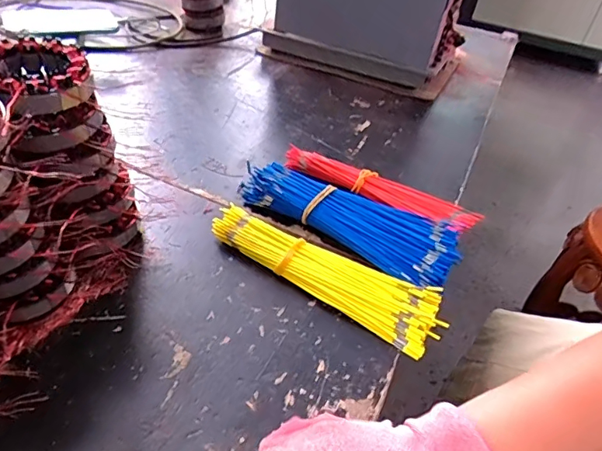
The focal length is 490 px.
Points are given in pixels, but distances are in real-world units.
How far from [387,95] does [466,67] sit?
243mm

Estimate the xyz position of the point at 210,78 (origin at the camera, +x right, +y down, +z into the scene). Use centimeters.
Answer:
(-15.5, -25.2, 83.4)

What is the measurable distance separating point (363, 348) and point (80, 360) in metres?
0.241

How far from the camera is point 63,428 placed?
353mm

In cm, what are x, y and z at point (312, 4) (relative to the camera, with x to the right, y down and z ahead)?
(2.2, -43.2, 96.0)

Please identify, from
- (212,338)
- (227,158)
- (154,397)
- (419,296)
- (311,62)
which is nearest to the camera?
(154,397)

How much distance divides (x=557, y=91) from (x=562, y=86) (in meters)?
0.086

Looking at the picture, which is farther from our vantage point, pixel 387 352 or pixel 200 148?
pixel 200 148

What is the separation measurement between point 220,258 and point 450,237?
24.4 cm

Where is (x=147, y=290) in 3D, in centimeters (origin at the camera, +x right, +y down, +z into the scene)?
(-14.7, 6.3, 46.1)

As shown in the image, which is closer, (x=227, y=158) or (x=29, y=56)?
(x=29, y=56)

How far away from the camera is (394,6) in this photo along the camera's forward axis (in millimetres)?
875

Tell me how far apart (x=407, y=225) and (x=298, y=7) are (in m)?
0.639

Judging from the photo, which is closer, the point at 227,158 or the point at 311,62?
the point at 227,158

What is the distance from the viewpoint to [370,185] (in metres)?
0.607

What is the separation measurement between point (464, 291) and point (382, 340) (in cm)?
95.3

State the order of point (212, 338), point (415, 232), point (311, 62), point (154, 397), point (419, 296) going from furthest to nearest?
point (311, 62)
point (415, 232)
point (419, 296)
point (212, 338)
point (154, 397)

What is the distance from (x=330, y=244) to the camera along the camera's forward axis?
536mm

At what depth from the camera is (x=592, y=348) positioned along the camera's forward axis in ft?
1.047

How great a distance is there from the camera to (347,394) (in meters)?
0.399

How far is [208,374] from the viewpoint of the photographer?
39.9 cm

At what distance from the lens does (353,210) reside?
21.28 inches

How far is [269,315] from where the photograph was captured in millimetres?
453
